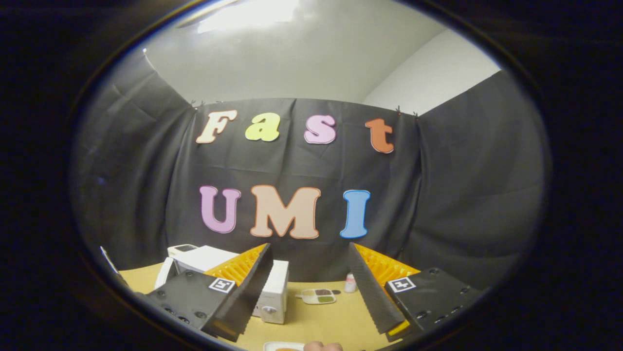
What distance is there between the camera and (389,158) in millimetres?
887

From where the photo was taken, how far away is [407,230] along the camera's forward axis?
0.791m

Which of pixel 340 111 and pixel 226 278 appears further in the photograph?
pixel 340 111

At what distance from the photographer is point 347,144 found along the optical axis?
878 millimetres

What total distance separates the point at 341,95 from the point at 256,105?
1.905 m

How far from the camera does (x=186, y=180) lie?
2.554ft

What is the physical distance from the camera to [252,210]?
2.511ft

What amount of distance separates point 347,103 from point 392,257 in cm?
120.3

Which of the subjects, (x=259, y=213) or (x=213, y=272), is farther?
(x=259, y=213)

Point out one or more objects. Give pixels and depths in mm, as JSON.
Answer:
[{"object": "microwave", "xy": [272, 292], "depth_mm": 312}]

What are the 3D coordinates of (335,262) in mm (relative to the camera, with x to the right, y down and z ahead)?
(127, 518, 740)

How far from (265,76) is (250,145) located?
176.3cm

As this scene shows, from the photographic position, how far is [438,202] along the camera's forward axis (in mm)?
650

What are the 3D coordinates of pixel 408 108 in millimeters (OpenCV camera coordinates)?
(936, -774, 1167)

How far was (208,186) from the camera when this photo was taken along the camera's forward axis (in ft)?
2.552

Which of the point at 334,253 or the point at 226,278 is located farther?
the point at 334,253

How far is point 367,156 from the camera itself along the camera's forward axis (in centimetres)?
86.8

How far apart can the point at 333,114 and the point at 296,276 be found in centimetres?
112.9
